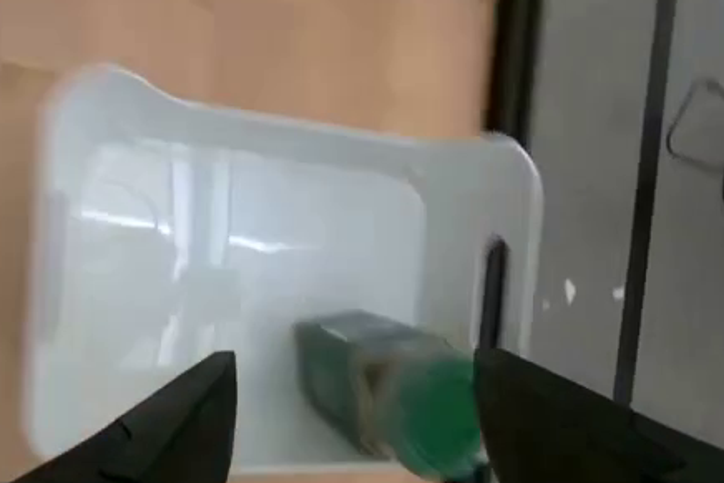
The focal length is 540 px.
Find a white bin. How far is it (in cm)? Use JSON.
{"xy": [236, 223], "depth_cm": 27.1}
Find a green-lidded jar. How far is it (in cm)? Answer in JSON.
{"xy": [387, 380], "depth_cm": 19.4}
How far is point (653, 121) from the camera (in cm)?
152.9
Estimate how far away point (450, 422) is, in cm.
18.9
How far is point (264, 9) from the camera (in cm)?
27.0
